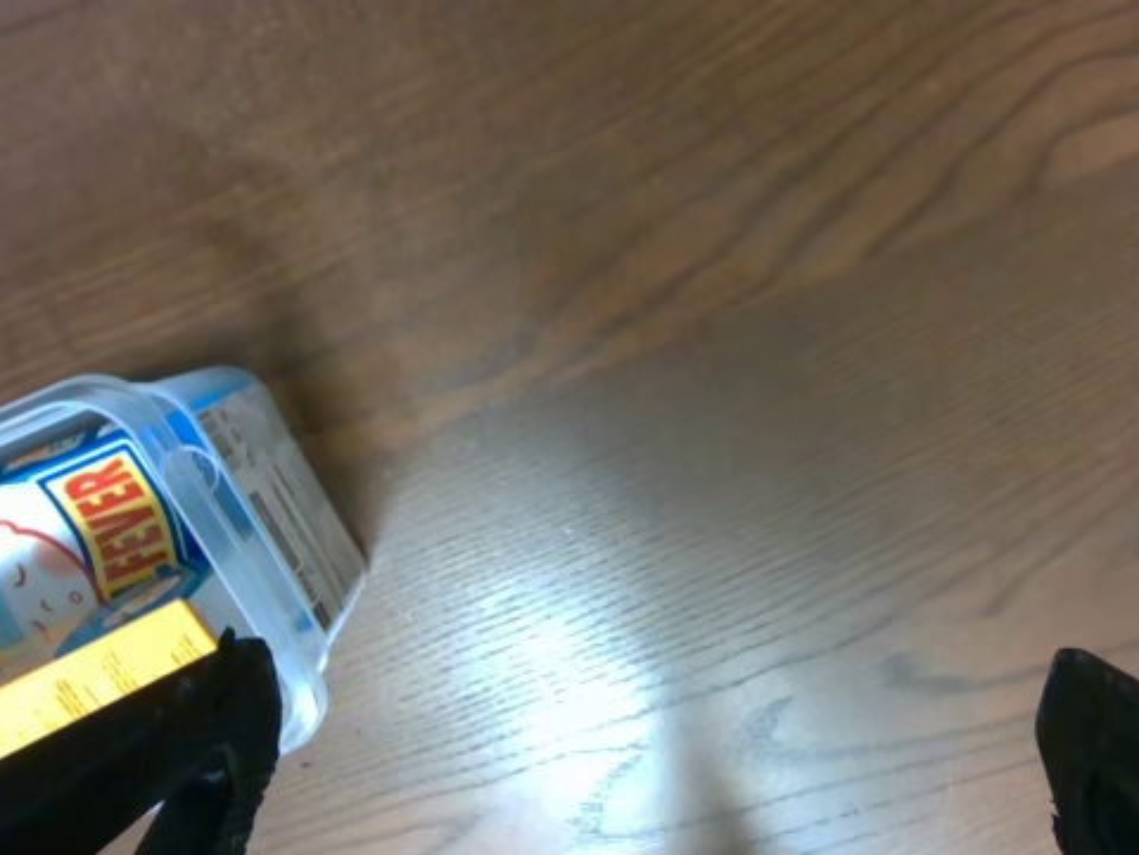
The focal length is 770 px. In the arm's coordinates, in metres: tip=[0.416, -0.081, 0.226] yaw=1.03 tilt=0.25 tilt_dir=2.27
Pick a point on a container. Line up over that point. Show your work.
Container: at (271, 590)
Spot straight below the gripper: (615, 397)
Gap right in the image: about -0.120 m
Gap up in the image: about -0.055 m
Image right, in the arm's axes = (cos(yaw), sin(yaw)) = (cos(1.03), sin(1.03)) = (0.515, 0.857)
Image up, in the arm's axes = (-sin(yaw), cos(yaw)) = (-0.857, 0.515)
Move = gap right * image right + gap up * image up = -0.120 * (0.515, 0.857) + (-0.055) * (-0.857, 0.515) = (-0.015, -0.131) m
New position = tip + move = (0.416, -0.081) + (-0.015, -0.131) = (0.401, -0.212) m
Length of the move = sqrt((-0.015)^2 + (-0.131)^2) = 0.132 m
Lined up already (within 0.02 m)? 0.132 >= 0.02, so no
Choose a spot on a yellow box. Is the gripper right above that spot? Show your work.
Yellow box: at (160, 642)
Spot straight below the gripper: (615, 397)
Gap right in the image: about -0.149 m
Gap up in the image: about -0.066 m
Image right, in the arm's axes = (cos(yaw), sin(yaw)) = (cos(1.03), sin(1.03)) = (0.515, 0.857)
Image up, in the arm's axes = (-sin(yaw), cos(yaw)) = (-0.857, 0.515)
Move = gap right * image right + gap up * image up = -0.149 * (0.515, 0.857) + (-0.066) * (-0.857, 0.515) = (-0.020, -0.162) m
New position = tip + move = (0.416, -0.081) + (-0.020, -0.162) = (0.396, -0.243) m
Length of the move = sqrt((-0.020)^2 + (-0.162)^2) = 0.163 m
Lined up (within 0.02 m)? 0.163 >= 0.02, so no
